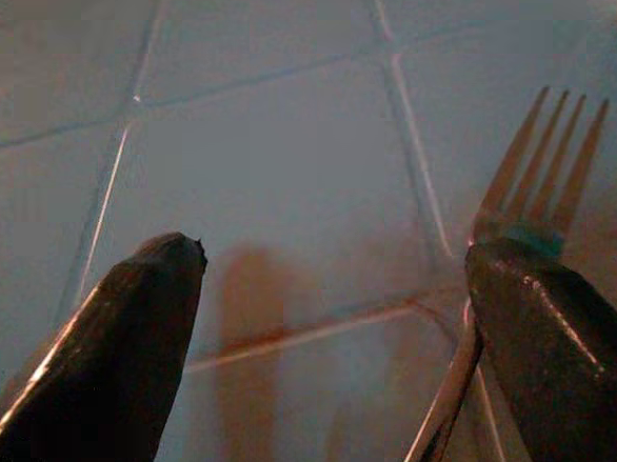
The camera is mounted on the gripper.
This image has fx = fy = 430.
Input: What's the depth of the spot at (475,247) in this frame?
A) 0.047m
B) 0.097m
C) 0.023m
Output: B
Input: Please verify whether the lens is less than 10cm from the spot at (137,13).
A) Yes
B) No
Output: B
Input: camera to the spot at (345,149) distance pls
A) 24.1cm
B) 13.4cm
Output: B
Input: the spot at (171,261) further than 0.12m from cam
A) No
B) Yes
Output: A
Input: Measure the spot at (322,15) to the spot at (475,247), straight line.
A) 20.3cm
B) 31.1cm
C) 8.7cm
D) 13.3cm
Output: D
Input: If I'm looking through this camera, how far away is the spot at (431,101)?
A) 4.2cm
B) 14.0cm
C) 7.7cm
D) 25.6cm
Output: B
